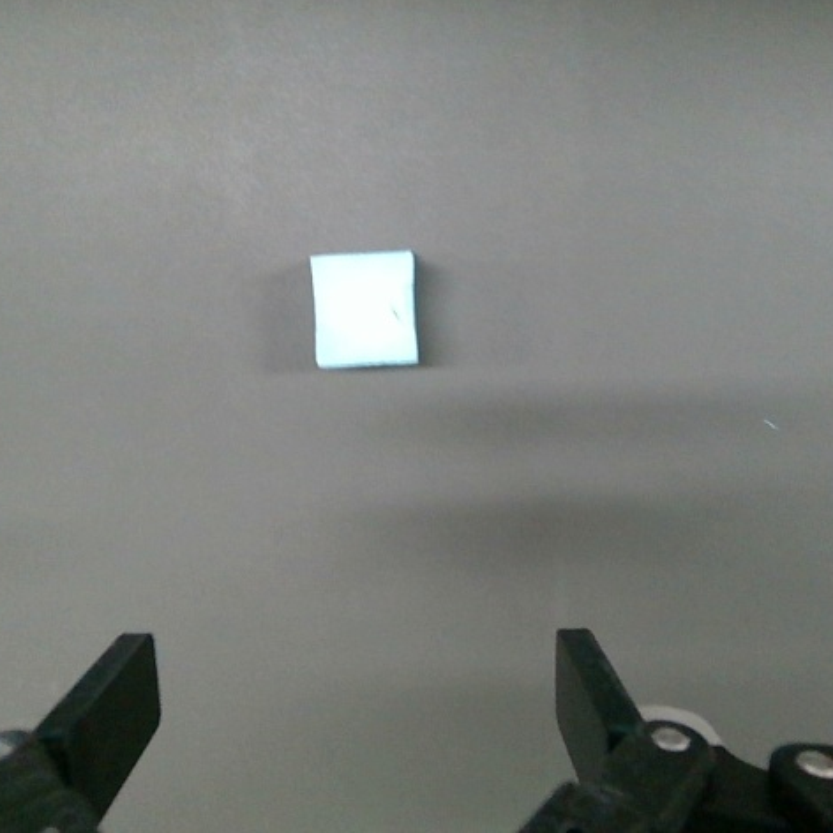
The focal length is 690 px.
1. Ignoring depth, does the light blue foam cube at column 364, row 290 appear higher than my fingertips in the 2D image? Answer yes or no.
yes
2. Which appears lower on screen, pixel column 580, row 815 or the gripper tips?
pixel column 580, row 815
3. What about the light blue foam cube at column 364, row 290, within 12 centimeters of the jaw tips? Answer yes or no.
no
